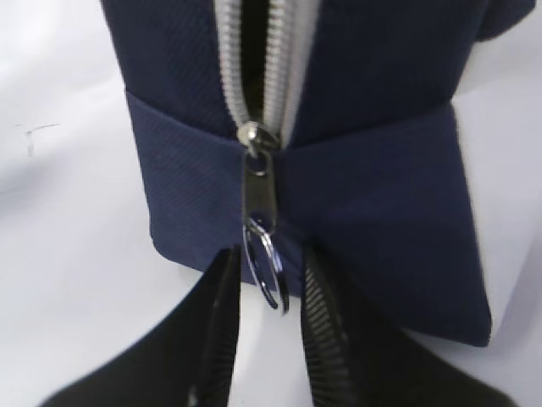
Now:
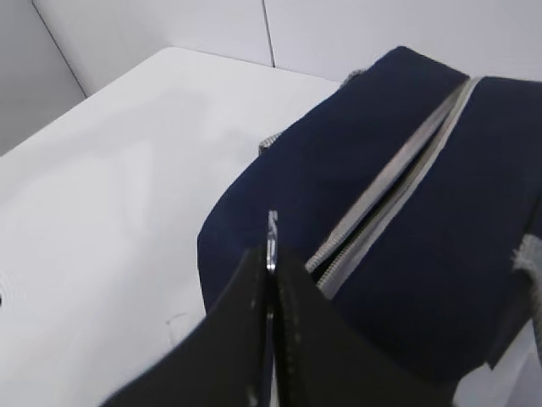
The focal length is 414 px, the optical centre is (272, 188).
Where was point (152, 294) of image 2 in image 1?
[15, 113]
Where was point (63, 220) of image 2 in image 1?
out of view
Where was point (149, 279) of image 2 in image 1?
[14, 100]
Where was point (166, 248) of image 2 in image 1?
[45, 73]
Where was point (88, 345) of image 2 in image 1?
out of view
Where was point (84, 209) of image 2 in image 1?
out of view
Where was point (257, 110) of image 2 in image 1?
out of view
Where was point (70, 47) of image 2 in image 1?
out of view
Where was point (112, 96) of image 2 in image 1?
out of view
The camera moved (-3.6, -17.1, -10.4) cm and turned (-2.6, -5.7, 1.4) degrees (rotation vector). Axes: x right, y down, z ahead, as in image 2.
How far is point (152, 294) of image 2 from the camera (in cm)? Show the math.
Match in image 1: (15, 113)
Lens distortion: small
With the camera's turn undone = (15, 113) rotated by (2.6, 5.7, -1.4) degrees = (65, 104)
Parallax in y = 104 - 294 = -190 px
Pixels from centre = 104 - 188 = -84 px
Depth = (focal length × move down - pixels from centre × move ahead) / parallax = (414 × (-17.1) - (-84) × (-10.4)) / (-190) = (-7079.4 - 873.6) / (-190) = -7953 / (-190) = 41.9 cm
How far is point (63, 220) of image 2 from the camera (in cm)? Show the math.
Match in image 1: out of view, so can't triangulate
Depth by eye ≈ 51.3 cm
